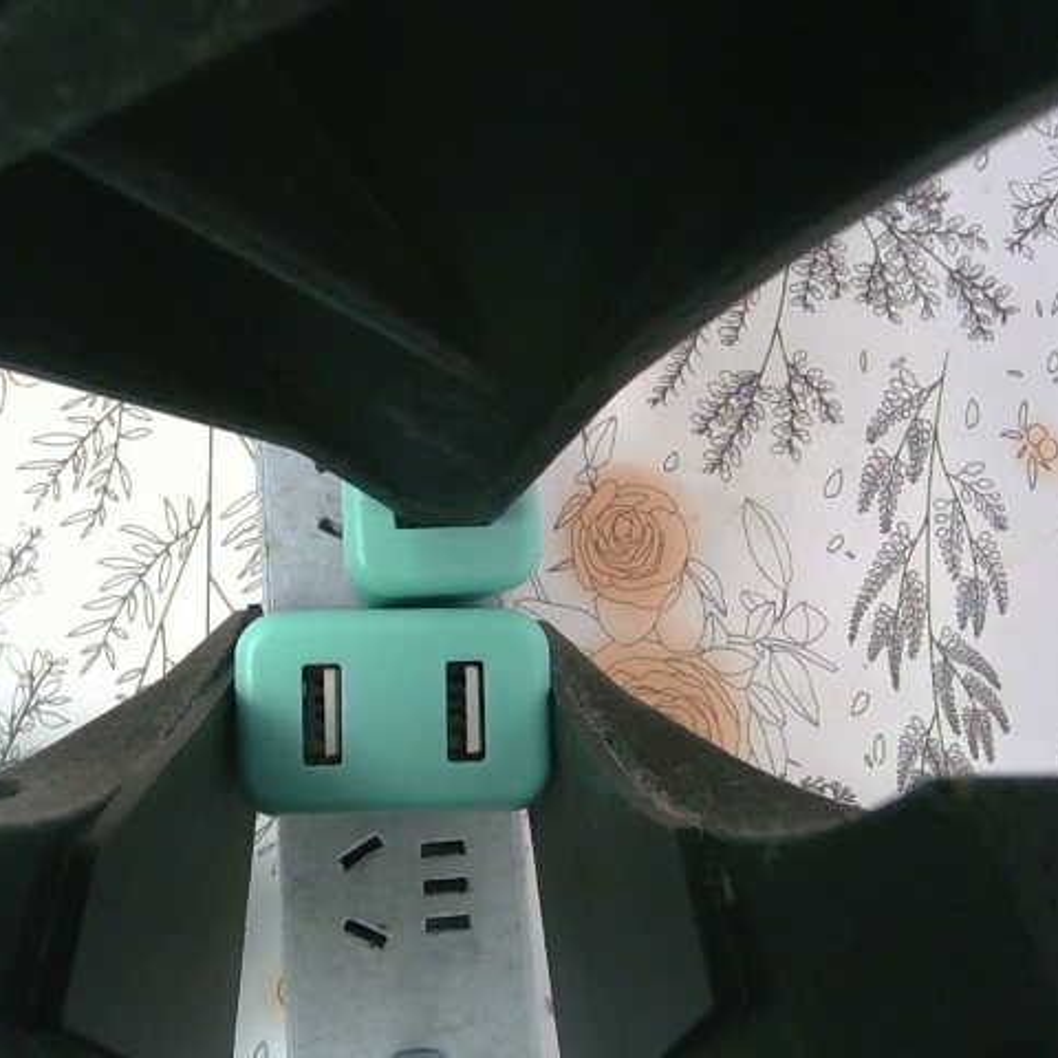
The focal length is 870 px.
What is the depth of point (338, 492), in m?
0.157
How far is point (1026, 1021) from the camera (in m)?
0.033
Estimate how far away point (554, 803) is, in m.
0.111
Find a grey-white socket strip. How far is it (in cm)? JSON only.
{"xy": [395, 975], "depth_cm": 14.9}
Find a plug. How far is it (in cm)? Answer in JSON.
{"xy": [371, 710], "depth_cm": 10.9}
